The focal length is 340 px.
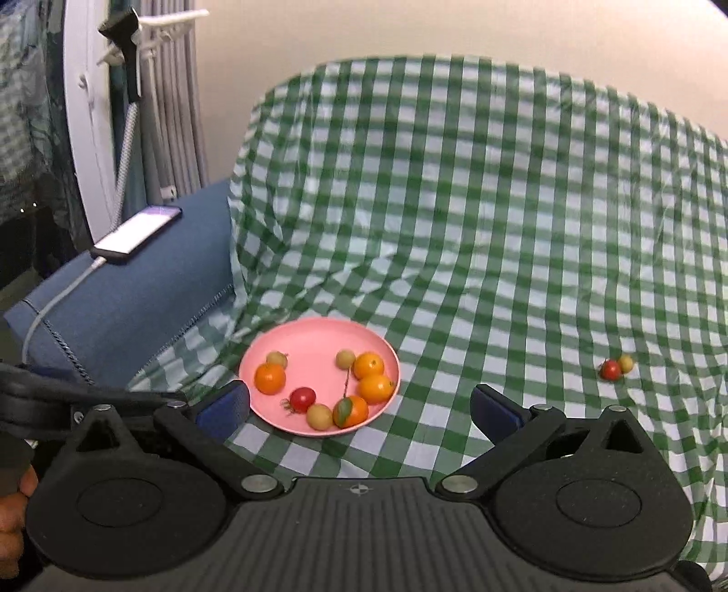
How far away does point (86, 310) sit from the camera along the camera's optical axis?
30.3 centimetres

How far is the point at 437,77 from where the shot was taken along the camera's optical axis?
0.591 meters

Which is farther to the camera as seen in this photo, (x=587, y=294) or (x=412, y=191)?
(x=412, y=191)

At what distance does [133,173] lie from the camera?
74.9 centimetres

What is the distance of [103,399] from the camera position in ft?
0.343

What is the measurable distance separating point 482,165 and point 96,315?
702 mm

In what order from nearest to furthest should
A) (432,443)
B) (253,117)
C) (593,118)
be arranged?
(432,443) < (593,118) < (253,117)

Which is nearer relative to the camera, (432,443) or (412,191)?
(432,443)

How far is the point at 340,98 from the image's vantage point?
65.4 centimetres

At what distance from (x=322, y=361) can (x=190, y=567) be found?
1.386 feet

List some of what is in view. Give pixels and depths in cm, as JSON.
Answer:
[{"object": "plate", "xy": [314, 342], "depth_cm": 47.8}, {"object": "small yellow fruit", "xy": [627, 363], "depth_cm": 41.0}]

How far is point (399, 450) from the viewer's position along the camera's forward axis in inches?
13.68

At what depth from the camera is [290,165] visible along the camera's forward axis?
66.0 cm

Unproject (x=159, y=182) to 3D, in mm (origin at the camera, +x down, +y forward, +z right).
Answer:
(-344, 792, -567)

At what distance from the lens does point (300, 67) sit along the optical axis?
785 millimetres

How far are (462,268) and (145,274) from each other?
0.535 metres

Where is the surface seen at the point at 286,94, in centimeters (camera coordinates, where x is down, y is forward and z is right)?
(-48.4, 66.4, -17.1)

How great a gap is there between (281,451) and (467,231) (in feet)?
1.751
